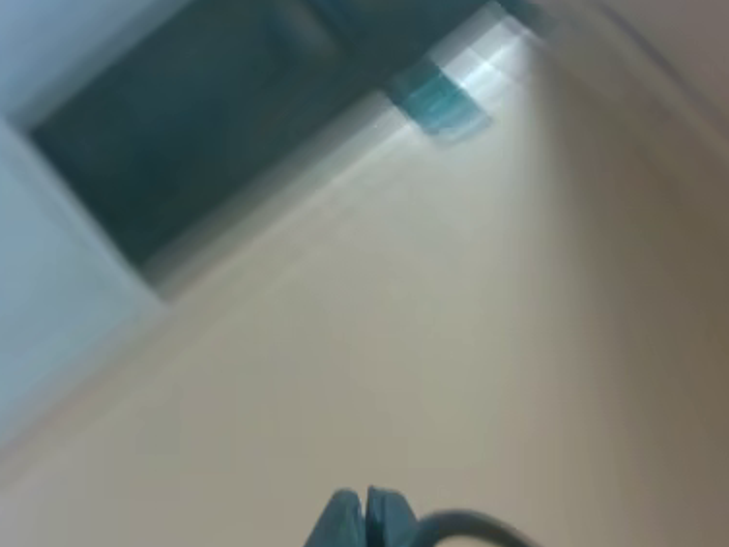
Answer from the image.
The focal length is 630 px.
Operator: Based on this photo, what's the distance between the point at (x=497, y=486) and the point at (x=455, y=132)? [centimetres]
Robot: 26.9 centimetres
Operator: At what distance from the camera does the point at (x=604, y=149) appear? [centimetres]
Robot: 48.2 centimetres
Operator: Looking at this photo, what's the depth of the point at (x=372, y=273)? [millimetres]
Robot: 473 millimetres
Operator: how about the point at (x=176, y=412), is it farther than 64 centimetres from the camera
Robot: no
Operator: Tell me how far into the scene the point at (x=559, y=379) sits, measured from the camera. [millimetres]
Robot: 446 millimetres
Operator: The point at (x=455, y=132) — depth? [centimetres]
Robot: 49.9 centimetres
